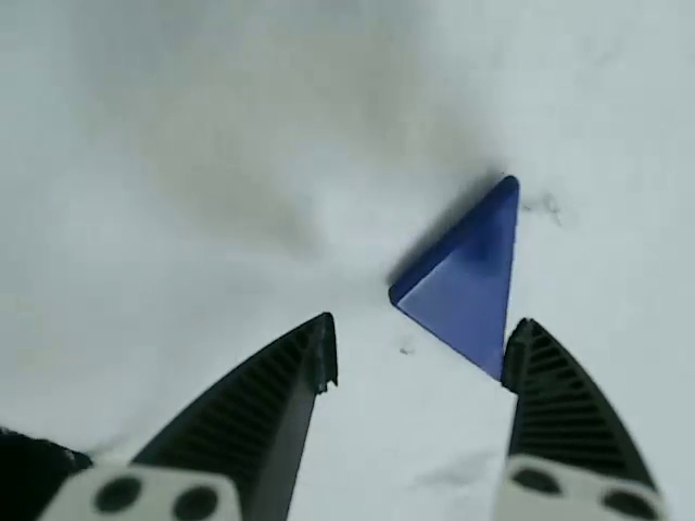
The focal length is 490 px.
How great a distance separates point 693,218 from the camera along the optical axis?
18.2 centimetres

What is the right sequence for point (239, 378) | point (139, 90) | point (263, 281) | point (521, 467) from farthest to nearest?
point (263, 281) > point (139, 90) > point (239, 378) > point (521, 467)

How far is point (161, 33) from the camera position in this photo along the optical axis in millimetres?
125

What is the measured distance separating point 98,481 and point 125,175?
0.303ft

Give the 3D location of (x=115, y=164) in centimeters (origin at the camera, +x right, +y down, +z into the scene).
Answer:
(-6.4, -2.5, 14.1)

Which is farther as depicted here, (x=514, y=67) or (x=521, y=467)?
(x=514, y=67)

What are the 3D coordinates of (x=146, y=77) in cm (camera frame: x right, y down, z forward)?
(-5.1, -4.6, 13.0)

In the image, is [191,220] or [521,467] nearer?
[521,467]

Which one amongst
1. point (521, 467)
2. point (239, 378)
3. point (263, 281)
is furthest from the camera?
point (263, 281)

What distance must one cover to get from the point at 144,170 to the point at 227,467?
92mm

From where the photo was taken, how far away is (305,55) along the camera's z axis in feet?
0.44

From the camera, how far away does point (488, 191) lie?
0.16 m

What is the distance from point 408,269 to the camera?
17.5 centimetres

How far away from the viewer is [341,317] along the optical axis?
181 millimetres

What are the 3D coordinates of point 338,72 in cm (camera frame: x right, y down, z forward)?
(-0.1, -5.0, 13.7)

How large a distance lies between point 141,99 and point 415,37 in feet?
0.25

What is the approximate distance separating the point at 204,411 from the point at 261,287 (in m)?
0.08

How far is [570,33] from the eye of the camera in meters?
0.14

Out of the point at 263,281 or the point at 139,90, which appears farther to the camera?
the point at 263,281

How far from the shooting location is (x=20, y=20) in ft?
0.39

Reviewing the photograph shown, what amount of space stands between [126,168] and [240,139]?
34 millimetres

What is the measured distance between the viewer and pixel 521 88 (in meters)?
0.15

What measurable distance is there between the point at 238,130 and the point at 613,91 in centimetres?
11.5
